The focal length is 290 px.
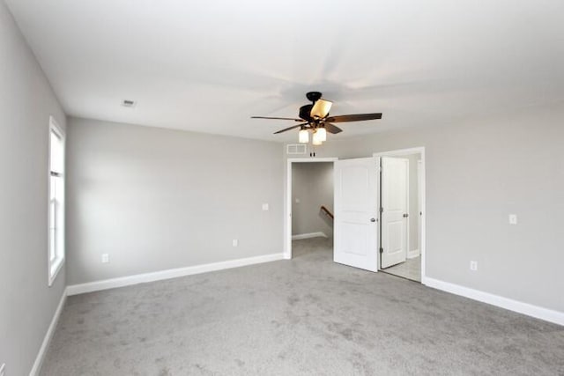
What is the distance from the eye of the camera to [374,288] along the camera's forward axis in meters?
4.19

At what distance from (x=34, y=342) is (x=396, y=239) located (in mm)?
5173

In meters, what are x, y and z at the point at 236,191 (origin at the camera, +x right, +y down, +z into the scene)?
(-0.84, 0.06, 5.38)

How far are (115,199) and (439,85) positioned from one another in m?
4.33

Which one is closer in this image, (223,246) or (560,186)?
(560,186)

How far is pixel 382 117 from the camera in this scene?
3.91 meters

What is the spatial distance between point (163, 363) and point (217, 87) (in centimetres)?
246

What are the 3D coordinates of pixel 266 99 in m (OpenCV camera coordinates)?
(-0.17, -0.95, 3.13)

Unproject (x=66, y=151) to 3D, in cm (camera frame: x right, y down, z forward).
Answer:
(-288, -48, 390)

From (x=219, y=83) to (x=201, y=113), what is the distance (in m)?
1.15

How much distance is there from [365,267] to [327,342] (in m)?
2.67

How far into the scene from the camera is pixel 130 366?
2348mm

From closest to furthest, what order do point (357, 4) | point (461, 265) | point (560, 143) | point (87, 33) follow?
point (357, 4) → point (87, 33) → point (560, 143) → point (461, 265)

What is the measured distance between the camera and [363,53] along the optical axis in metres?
2.08

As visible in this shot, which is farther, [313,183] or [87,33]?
[313,183]

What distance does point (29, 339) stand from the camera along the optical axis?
2066mm

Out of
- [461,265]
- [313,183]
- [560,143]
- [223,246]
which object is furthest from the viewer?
[313,183]

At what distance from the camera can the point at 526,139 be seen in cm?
339

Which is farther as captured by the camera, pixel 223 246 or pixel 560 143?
pixel 223 246

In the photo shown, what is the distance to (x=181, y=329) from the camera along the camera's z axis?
296 centimetres

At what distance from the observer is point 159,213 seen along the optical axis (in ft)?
15.1

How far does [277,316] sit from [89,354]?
177 centimetres

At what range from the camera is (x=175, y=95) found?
3.06 m
